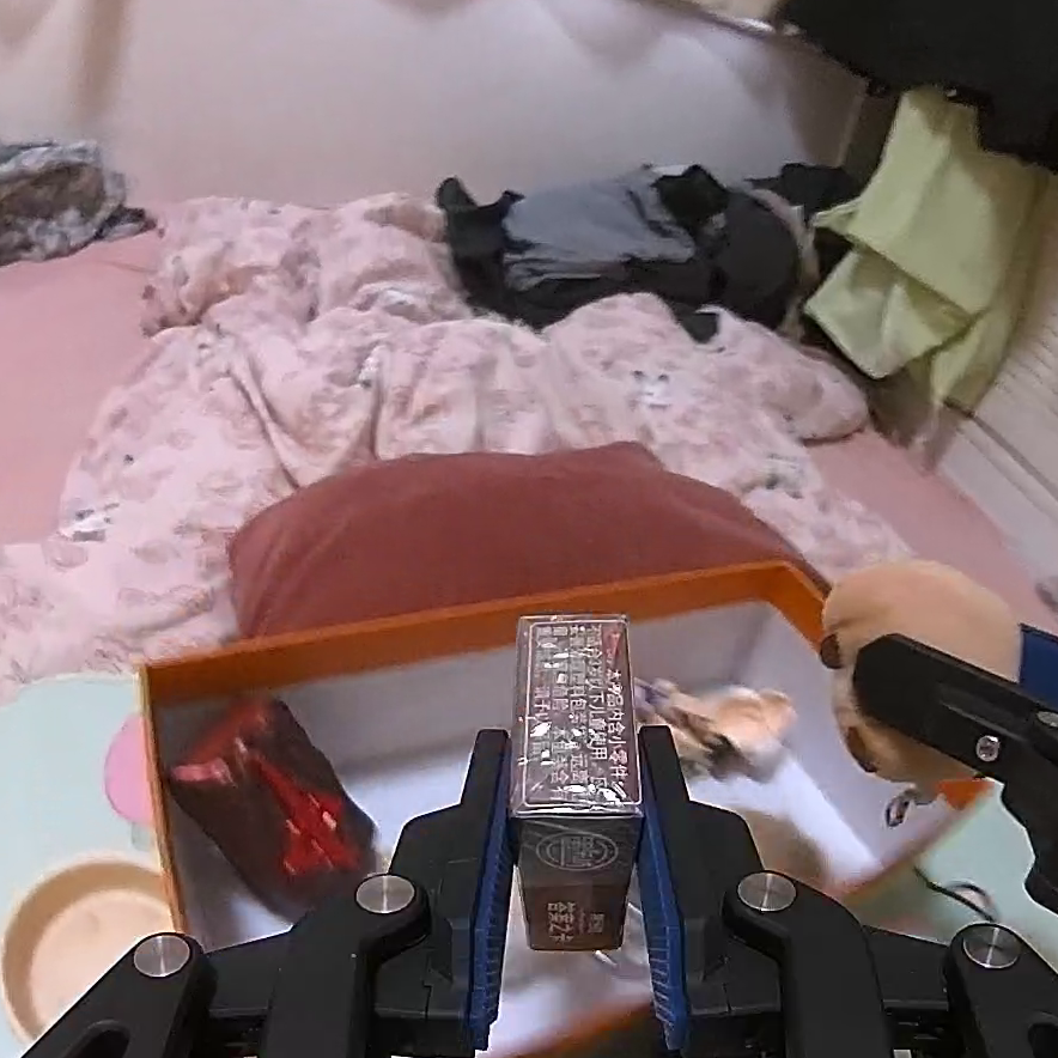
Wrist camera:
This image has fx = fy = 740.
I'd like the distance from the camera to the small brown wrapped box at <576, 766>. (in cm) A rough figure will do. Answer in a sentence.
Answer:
The z-distance from the camera to the small brown wrapped box at <576, 766> is 10 cm.
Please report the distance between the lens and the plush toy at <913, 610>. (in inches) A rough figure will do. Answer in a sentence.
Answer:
The distance between the lens and the plush toy at <913, 610> is 6 in.
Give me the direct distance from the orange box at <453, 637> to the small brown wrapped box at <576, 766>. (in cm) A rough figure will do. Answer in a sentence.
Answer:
Between the orange box at <453, 637> and the small brown wrapped box at <576, 766>, the distance is 13 cm.
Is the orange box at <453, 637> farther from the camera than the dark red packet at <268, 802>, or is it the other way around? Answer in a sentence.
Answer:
When the orange box at <453, 637> and the dark red packet at <268, 802> are compared by camera distance, the farther is the orange box.
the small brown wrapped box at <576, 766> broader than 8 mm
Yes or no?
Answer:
Yes.
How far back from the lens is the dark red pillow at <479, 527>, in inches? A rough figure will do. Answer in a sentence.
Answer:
The camera is separated from the dark red pillow at <479, 527> by 13 in.
